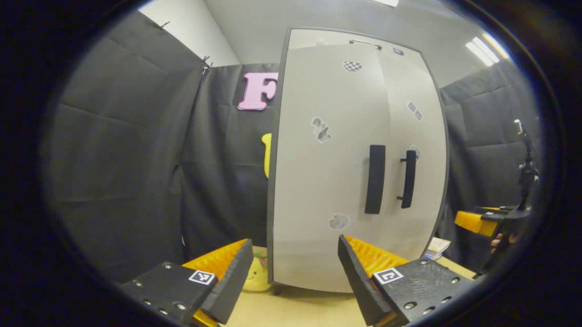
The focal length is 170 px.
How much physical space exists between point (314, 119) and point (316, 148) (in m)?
0.080

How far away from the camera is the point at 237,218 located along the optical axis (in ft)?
2.957

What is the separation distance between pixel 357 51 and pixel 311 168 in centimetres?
43.0

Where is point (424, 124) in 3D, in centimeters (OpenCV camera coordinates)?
(41.0, -13.3, 37.1)

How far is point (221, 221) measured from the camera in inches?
34.79

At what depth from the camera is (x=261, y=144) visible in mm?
917

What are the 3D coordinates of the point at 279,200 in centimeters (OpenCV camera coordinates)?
(-2.8, 10.5, 40.0)

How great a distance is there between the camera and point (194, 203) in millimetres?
860

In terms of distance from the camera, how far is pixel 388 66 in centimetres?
37.6

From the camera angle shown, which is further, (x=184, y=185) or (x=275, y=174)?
(x=184, y=185)

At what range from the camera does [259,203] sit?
2.960 ft

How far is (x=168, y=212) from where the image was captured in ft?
2.333

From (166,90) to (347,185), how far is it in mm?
1049

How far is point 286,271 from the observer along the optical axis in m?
0.394

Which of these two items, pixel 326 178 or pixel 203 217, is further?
pixel 203 217

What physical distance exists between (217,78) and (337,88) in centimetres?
100.1

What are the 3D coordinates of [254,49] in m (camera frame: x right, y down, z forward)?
(-0.592, -1.999, 1.945)

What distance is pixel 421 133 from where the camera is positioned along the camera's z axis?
371mm

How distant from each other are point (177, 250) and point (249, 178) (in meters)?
0.724

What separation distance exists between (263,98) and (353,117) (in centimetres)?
74.9

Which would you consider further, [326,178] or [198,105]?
[198,105]
